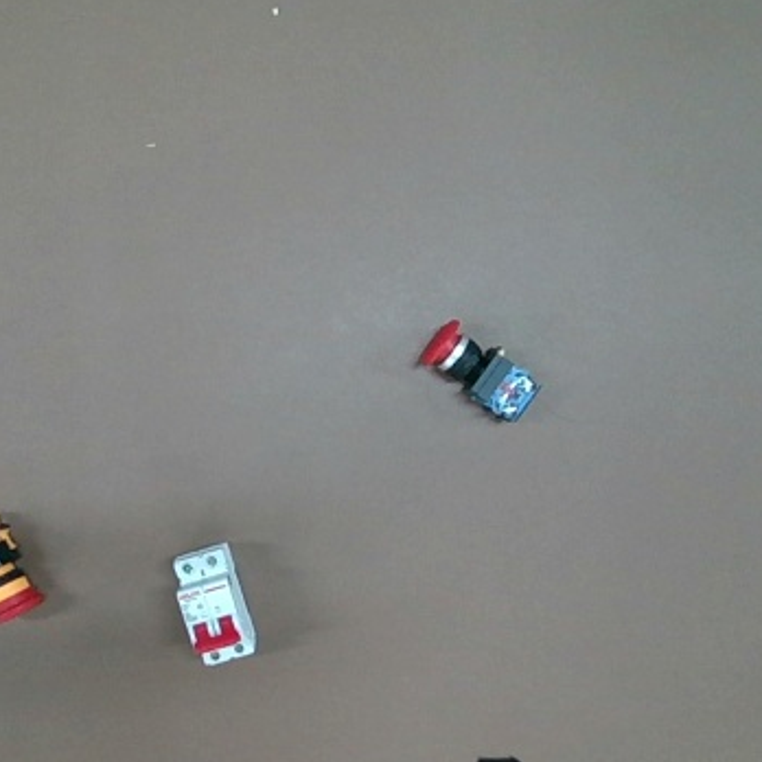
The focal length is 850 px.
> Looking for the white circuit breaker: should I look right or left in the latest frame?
Left.
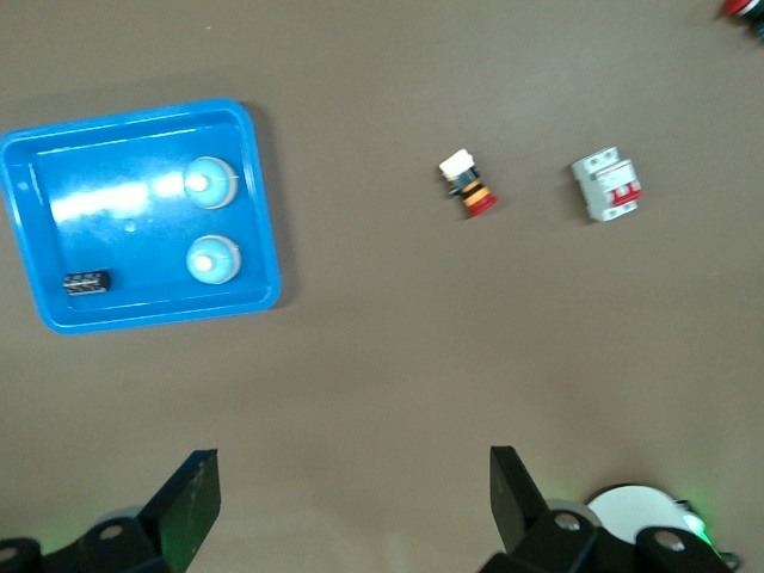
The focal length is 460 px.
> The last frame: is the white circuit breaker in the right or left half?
Right.
